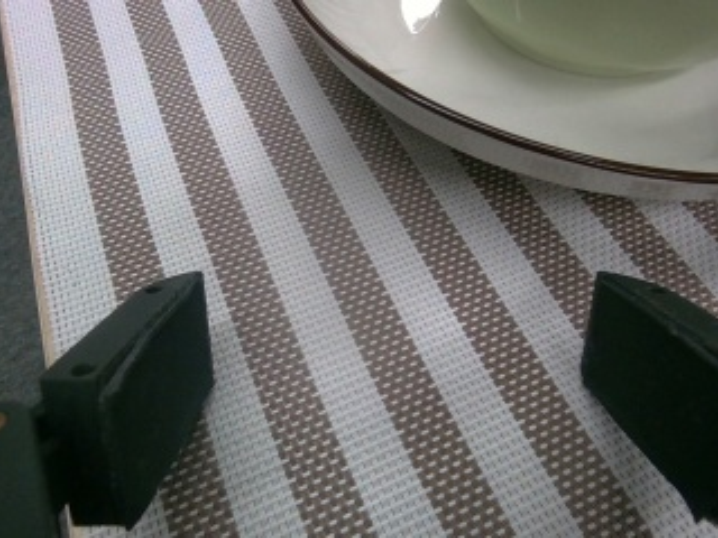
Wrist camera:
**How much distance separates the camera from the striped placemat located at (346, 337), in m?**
0.106 m

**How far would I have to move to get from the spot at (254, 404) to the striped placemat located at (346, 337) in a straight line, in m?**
0.024 m

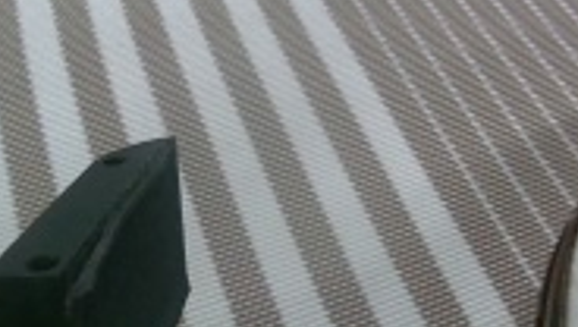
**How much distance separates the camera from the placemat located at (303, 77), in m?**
0.226 m

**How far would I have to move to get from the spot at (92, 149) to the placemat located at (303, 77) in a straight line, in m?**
0.070 m

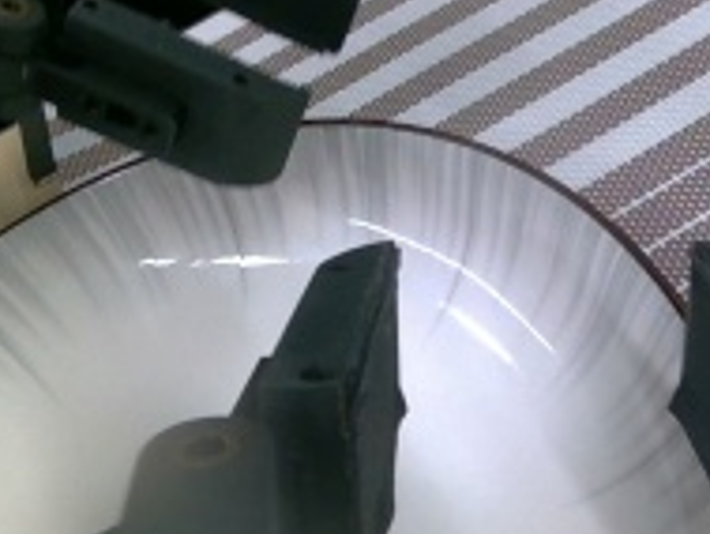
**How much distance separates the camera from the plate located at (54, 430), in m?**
0.194 m

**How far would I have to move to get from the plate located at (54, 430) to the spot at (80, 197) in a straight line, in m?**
0.053 m

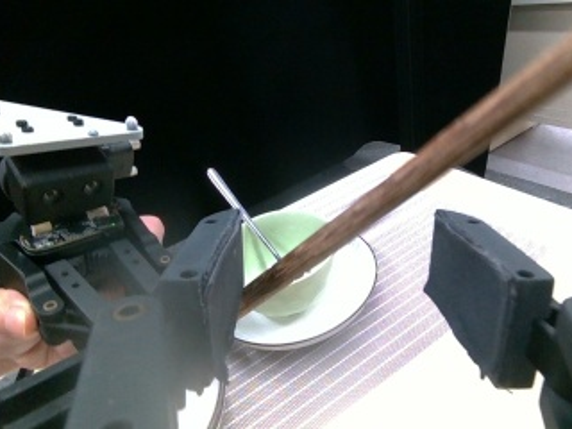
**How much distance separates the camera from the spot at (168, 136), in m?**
1.274 m

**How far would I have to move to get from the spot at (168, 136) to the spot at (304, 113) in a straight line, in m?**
0.556 m

